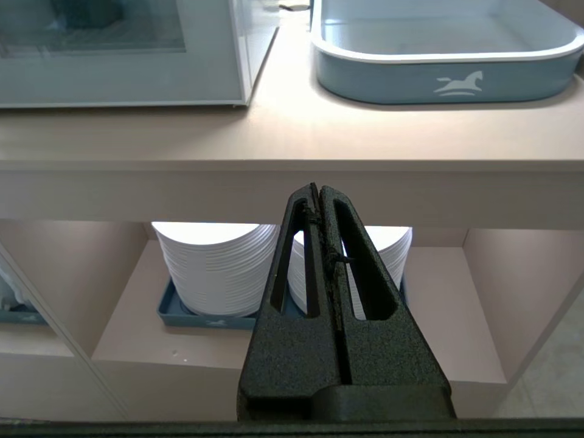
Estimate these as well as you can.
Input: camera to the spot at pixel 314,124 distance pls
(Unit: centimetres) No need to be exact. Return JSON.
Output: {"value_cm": 47}
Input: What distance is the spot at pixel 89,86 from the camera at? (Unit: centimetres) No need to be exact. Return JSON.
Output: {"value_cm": 49}
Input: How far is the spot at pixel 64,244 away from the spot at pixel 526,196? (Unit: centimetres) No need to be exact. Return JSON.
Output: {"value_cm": 73}
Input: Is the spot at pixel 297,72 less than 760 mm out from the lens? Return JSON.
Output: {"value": true}
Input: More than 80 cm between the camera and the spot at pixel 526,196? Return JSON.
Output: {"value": false}
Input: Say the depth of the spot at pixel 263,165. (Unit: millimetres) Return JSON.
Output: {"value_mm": 423}
